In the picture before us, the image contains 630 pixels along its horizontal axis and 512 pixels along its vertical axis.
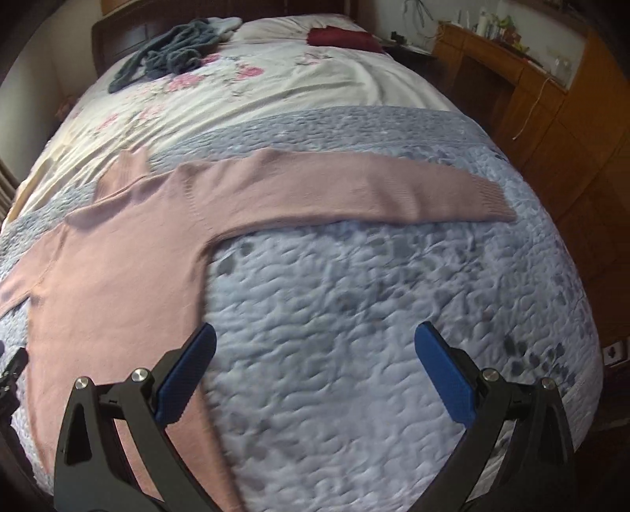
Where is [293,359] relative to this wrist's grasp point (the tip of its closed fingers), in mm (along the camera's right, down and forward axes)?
(-21, 56, 77)

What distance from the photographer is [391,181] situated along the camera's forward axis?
0.993 ft

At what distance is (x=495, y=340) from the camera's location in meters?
0.198

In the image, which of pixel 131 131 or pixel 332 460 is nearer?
pixel 332 460

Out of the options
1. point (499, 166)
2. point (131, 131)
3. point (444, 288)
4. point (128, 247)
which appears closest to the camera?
point (444, 288)

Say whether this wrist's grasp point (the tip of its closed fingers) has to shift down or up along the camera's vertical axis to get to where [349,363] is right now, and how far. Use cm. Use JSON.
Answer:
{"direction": "down", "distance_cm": 6.0}

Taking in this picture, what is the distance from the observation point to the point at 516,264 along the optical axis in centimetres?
24.2

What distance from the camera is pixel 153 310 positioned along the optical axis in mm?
230

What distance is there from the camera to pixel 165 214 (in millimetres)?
309

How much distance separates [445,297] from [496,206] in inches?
7.82

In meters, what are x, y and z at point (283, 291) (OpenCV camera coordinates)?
(-0.032, 0.032, 0.235)

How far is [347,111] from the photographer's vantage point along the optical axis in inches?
16.42

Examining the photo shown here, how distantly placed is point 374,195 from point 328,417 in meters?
0.253

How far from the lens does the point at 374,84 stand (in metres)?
0.508

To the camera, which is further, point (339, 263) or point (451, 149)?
point (451, 149)

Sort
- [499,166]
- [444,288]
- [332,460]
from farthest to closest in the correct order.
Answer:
[499,166], [444,288], [332,460]

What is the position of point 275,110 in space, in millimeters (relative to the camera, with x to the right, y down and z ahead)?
(-83, -308, 429)

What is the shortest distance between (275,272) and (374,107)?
1.378 feet

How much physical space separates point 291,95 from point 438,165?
0.364m

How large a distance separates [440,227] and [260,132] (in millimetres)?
338

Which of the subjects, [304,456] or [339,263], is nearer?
[304,456]

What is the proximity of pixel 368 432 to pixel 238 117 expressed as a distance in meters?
0.563

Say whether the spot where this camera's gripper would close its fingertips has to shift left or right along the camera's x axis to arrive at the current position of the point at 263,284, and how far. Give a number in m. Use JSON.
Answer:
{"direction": "left", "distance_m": 0.054}

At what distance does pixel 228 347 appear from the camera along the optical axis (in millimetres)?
210

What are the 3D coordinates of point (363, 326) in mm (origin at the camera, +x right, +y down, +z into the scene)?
(46, 65, 221)

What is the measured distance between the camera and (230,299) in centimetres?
23.4

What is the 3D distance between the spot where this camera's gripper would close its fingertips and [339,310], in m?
0.101
